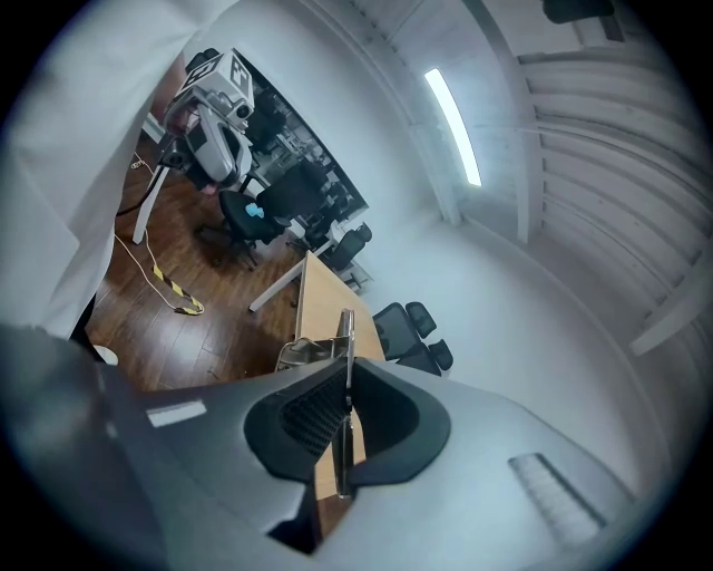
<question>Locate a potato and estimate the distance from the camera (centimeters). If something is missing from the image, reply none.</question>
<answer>none</answer>
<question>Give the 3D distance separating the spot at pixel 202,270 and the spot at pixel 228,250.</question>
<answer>34.9 centimeters.</answer>
